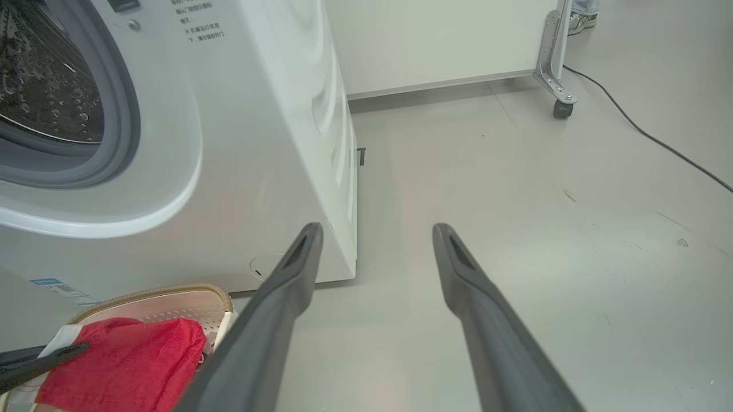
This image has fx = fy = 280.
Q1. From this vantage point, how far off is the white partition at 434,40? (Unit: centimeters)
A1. about 73.9 centimeters

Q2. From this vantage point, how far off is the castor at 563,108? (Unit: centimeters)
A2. about 70.7 centimeters

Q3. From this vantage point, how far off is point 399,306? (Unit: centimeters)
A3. about 46.0 centimeters

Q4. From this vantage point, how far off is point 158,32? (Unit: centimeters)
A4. about 20.8 centimeters

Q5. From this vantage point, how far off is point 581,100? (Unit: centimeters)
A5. about 77.1 centimeters

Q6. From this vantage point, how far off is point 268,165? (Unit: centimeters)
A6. about 29.0 centimeters

